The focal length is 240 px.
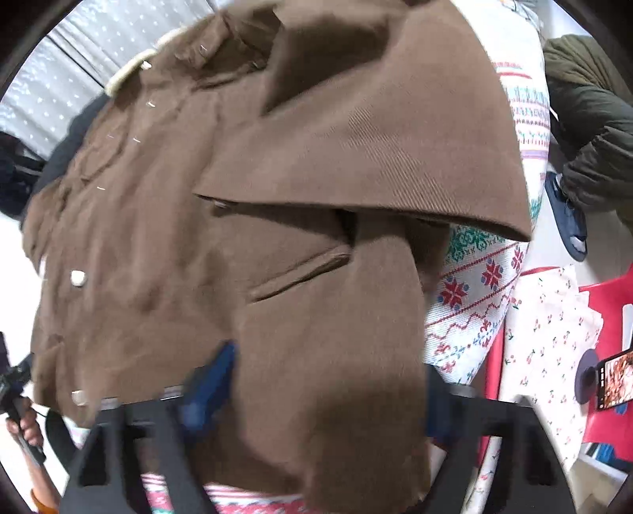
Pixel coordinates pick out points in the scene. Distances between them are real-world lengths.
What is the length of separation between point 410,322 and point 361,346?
0.018m

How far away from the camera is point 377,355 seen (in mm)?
75

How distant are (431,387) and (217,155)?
0.641 ft

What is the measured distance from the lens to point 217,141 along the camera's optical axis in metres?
0.166

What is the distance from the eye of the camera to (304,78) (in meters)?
0.130

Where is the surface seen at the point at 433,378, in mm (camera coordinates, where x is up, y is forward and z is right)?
(-40, 79, 44)

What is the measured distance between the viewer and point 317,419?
0.075 m

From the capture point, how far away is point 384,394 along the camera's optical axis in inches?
2.75

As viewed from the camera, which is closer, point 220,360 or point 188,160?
point 220,360

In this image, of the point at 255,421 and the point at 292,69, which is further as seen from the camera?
the point at 292,69

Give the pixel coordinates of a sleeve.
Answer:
(379, 150)

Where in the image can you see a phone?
(615,379)

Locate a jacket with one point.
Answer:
(594, 118)

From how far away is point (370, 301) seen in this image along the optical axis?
83mm

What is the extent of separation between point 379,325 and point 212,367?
0.064 m

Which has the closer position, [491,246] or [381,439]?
[381,439]

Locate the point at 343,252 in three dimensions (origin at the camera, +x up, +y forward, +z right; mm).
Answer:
(8, 92, 10)

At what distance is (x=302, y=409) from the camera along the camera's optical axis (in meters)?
0.078

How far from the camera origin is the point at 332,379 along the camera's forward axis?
0.077 meters

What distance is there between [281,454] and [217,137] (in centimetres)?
22.0
